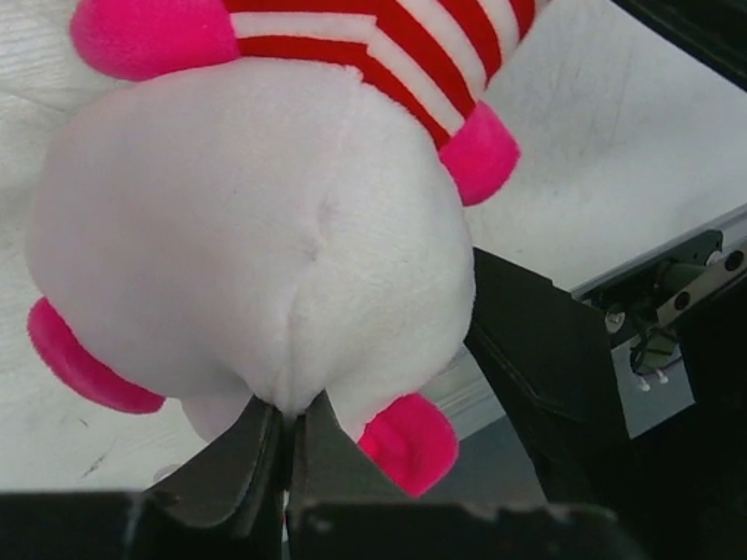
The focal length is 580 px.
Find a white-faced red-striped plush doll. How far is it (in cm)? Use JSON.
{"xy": [249, 227], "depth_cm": 11.7}
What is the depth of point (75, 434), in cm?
33.7
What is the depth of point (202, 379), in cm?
13.9
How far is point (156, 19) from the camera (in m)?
0.12
